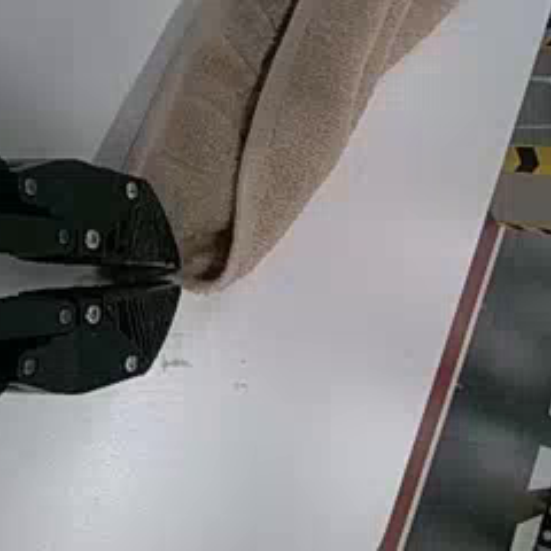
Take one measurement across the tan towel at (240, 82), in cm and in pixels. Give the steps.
Physical size ≈ 10.0 cm
Endpoints: (187, 43), (338, 155)
Apparent size = √((338 - 187)² + (155 - 43)²) = 188 px
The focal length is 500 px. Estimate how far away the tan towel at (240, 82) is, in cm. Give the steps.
Depth = focal length × physical size / apparent size = 500 × 10.0 / 188 = 26.6 cm
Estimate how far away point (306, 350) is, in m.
0.333
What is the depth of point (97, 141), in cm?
20.5
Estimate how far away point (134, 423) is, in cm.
23.5
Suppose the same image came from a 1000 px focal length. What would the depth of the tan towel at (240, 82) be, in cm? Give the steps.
Depth = focal length × physical size / apparent size = 1000 × 10.0 / 188 = 53.2 cm
